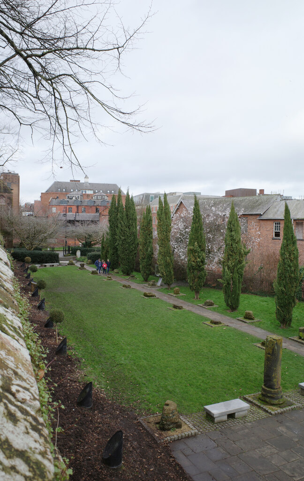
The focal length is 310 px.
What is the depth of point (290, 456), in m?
5.473
